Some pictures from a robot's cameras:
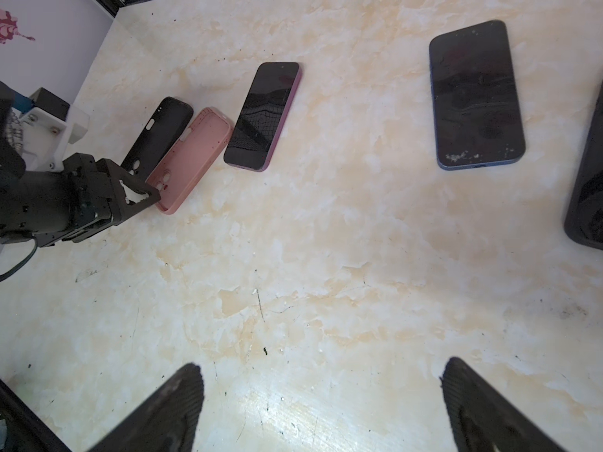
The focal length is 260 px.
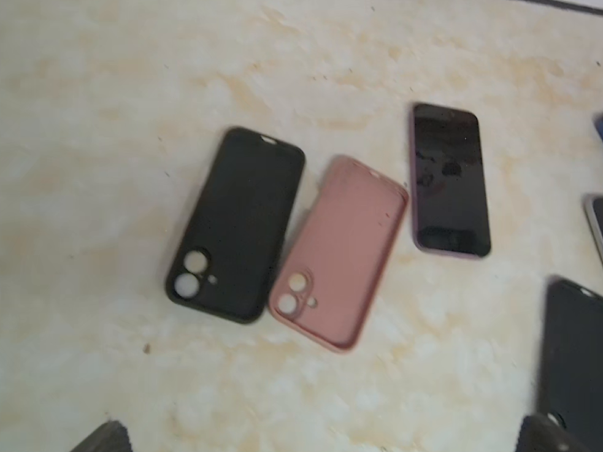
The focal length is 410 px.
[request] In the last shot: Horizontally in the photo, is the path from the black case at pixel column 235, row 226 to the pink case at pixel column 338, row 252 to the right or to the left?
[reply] Right
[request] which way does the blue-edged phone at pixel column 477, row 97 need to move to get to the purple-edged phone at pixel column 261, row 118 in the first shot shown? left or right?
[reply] Left
